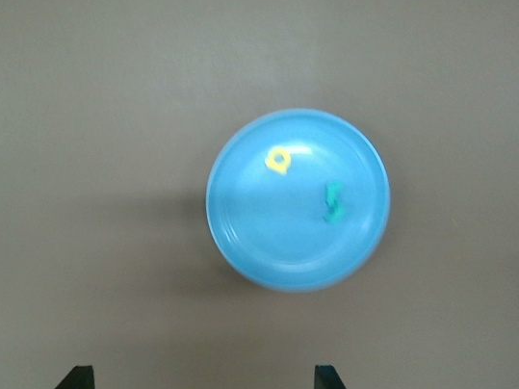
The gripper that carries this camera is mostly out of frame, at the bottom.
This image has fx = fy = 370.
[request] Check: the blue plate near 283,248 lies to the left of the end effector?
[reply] no
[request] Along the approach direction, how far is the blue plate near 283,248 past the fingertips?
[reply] around 271 mm
